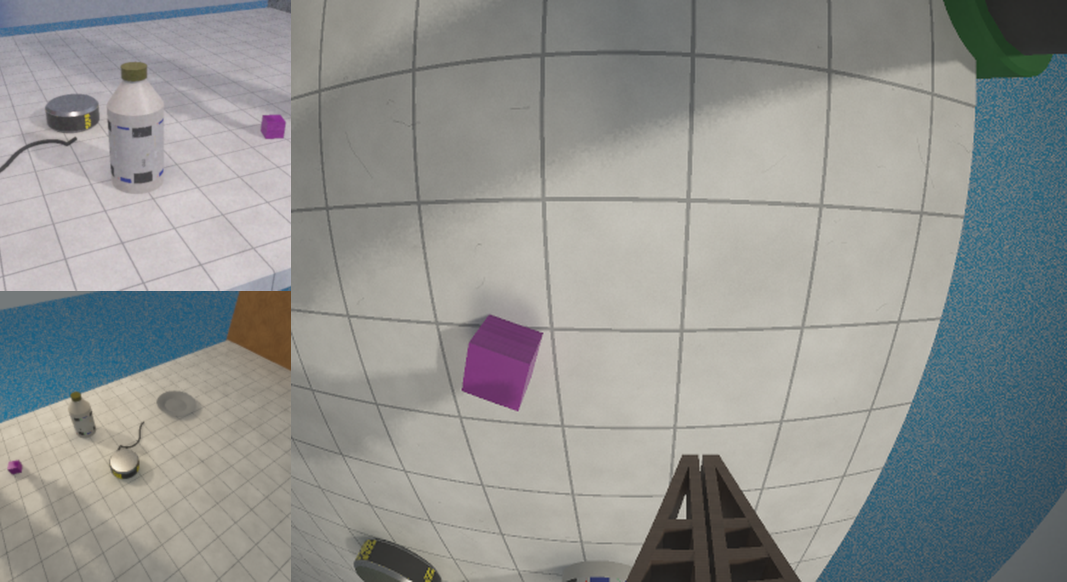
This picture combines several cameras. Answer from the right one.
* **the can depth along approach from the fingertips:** 0.055m.
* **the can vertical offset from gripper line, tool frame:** Down: 0.245m.
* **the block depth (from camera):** 0.154m.
